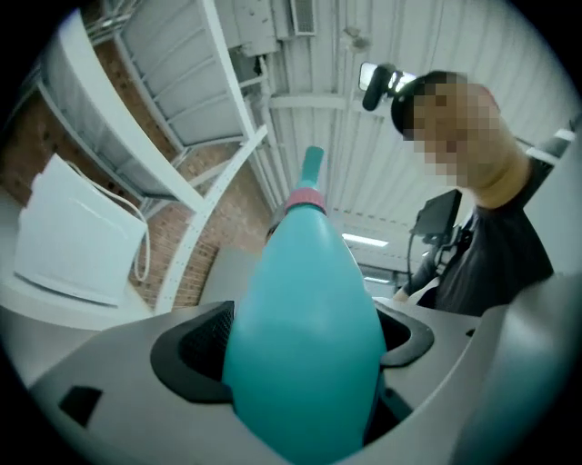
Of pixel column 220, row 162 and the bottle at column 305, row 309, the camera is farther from pixel column 220, row 162.
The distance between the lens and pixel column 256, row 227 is 2.18 m.
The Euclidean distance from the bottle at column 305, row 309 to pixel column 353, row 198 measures 2.44 m.
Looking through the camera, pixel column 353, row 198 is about 2.21 m away.
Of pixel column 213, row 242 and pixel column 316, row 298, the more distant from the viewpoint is pixel column 213, row 242.
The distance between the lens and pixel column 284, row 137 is 1.56 m.
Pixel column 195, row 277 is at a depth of 1.14 m.
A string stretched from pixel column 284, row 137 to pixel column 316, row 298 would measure 1.96 m.
